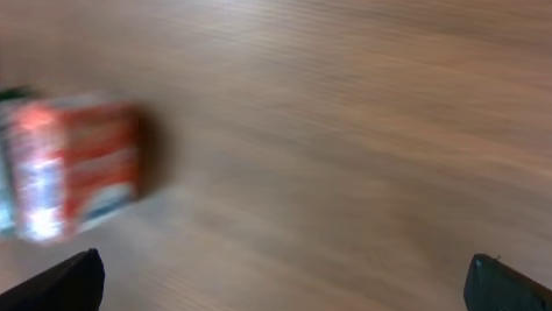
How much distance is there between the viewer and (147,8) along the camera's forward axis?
7.96 inches

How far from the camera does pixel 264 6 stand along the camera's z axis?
175 millimetres

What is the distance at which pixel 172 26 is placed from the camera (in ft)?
0.652

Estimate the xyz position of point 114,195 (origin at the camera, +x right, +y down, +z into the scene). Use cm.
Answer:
(-9.3, 2.3, 22.3)

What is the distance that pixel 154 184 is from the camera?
0.237 meters

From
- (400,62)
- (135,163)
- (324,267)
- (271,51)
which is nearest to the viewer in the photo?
(400,62)

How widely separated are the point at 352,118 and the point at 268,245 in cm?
8.8

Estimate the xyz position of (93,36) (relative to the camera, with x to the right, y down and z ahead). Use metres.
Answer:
(-0.109, -0.071, 0.223)

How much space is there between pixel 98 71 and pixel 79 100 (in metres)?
0.034

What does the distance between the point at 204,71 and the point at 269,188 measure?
7.1 cm

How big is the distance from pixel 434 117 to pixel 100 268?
13.5 cm

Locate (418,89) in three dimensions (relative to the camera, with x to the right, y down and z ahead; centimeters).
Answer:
(6.1, -2.8, 15.8)

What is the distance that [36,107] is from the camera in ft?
0.599

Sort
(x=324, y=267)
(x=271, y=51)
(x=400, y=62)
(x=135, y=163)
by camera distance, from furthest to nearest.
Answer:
(x=135, y=163) → (x=324, y=267) → (x=271, y=51) → (x=400, y=62)

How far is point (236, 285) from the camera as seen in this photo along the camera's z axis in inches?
9.14

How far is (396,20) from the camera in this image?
15.3cm

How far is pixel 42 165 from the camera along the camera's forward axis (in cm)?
18.9

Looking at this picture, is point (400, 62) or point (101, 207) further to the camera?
point (101, 207)

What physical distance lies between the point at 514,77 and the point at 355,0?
7.0 centimetres

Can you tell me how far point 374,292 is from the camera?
0.195 meters

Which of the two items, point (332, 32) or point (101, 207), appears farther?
point (101, 207)

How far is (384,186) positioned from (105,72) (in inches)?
6.88

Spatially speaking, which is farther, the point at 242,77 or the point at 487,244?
the point at 242,77
